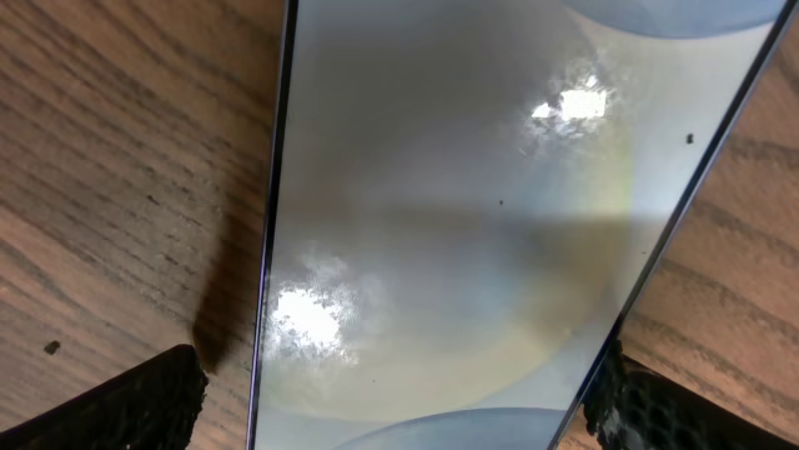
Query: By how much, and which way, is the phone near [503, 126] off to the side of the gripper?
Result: Approximately 2.0cm to the right.
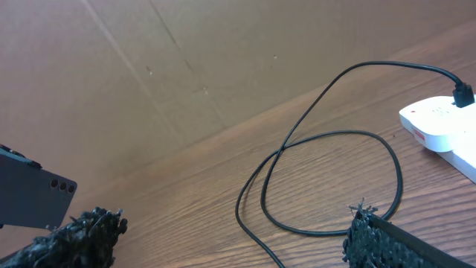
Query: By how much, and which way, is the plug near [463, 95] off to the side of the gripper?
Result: Approximately 22.4cm to the right.
